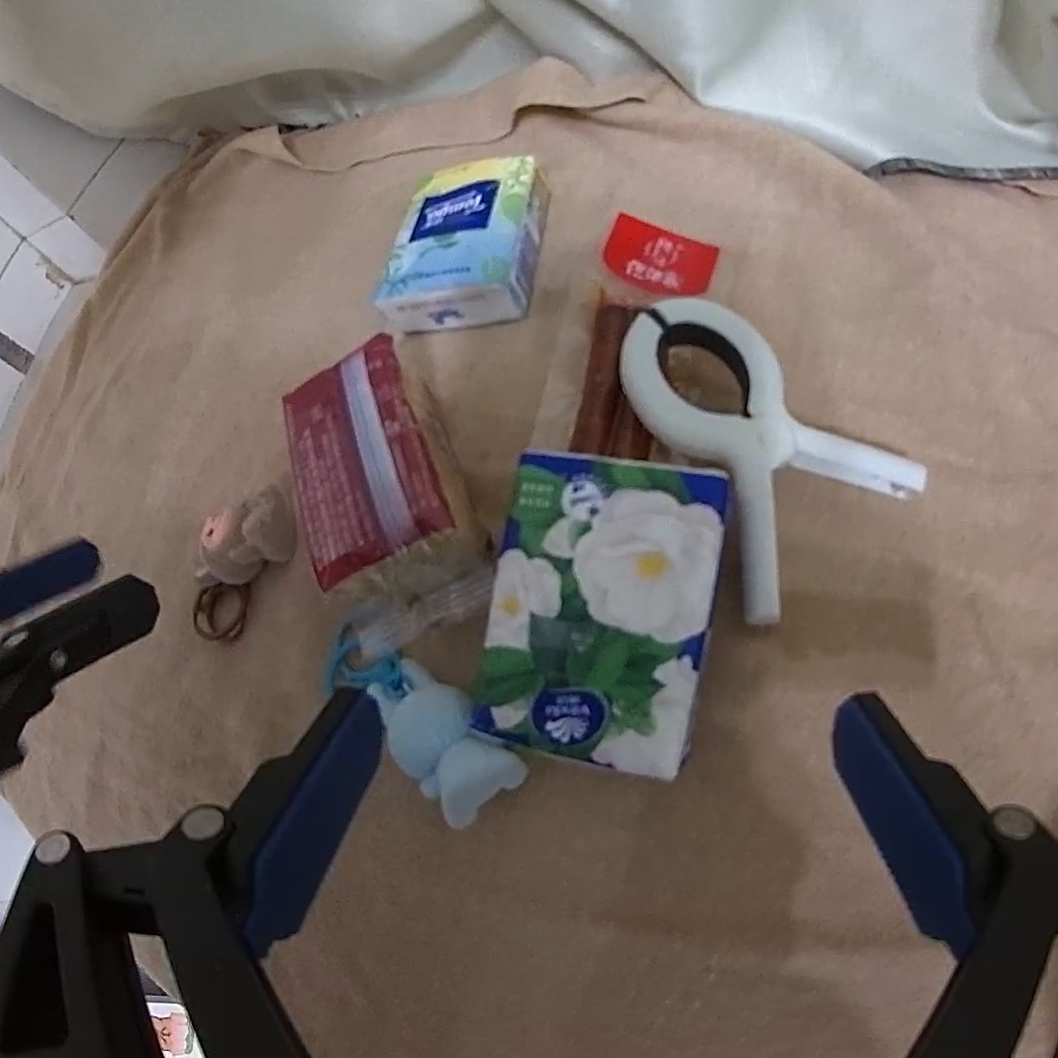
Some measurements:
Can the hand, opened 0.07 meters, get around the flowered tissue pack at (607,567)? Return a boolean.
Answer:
True
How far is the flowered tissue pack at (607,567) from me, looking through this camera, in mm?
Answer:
137
